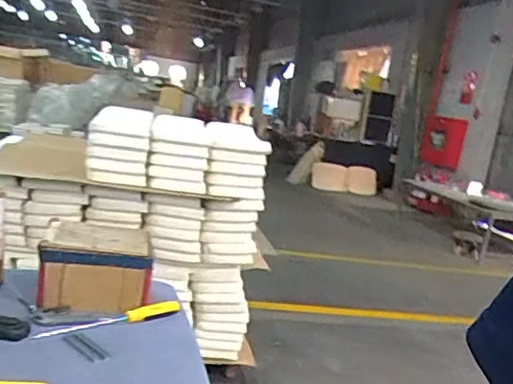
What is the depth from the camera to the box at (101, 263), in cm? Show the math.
Edges: (38, 268), (152, 268)
Actual size parallel to the image plane ≈ 23.5 cm
Apparent size = 152 − 38 = 114 px
Focal length ≈ 570 px
Depth = focal length × actual size ÷ apparent size = 570 × 23.5 ÷ 114 = 117.5 cm
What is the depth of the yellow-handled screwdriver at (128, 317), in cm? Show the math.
Edges: (32, 338), (180, 305)
Actual size parallel to the image plane ≈ 29.2 cm
Apparent size = √((180 − 32)² + (338 − 305)²) = 152 px
Depth = focal length × actual size ÷ apparent size = 570 × 29.2 ÷ 152 = 109.5 cm
